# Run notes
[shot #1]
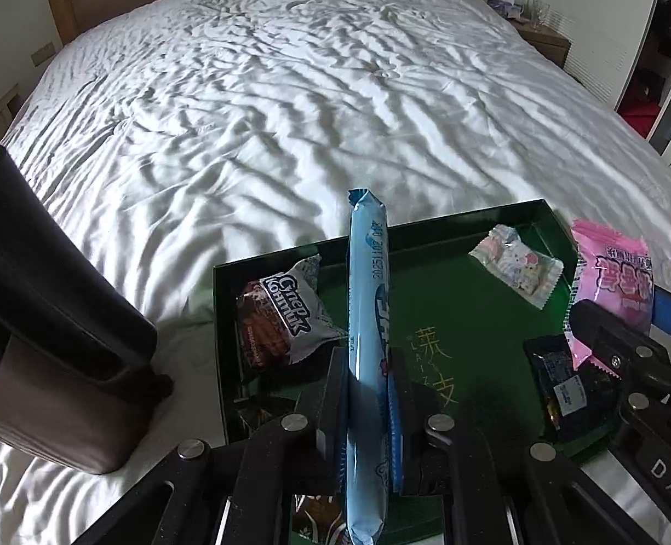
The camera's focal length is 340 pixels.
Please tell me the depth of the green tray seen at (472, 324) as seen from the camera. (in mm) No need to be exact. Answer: 241 mm
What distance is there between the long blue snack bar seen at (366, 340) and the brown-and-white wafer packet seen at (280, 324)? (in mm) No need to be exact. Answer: 122 mm
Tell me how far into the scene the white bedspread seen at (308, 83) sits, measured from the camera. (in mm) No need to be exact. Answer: 451 mm
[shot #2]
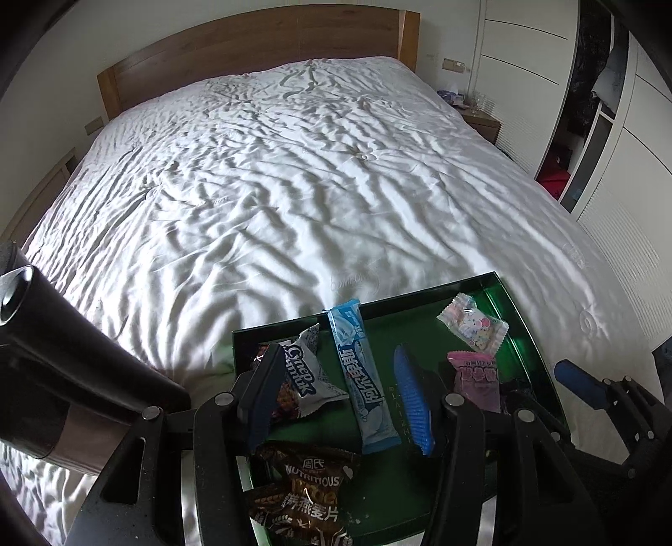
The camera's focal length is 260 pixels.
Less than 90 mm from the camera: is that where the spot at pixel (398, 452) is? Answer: no
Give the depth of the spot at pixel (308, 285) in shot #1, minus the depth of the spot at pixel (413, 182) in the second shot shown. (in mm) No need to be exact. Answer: -168 mm
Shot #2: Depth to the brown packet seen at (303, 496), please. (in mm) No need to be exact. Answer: 132 mm
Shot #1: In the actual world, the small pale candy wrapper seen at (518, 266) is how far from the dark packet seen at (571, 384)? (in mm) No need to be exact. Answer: 107 mm
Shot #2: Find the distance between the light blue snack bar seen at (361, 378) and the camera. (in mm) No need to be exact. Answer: 208 mm
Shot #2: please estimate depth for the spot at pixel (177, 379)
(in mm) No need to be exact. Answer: 223 mm
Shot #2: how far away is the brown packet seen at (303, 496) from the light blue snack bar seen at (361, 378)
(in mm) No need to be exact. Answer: 110 mm
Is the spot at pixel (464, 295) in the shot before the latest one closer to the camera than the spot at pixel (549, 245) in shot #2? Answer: yes
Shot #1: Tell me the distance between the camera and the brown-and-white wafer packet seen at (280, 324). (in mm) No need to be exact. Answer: 217 mm
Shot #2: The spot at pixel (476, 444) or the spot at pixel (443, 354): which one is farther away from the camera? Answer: the spot at pixel (443, 354)
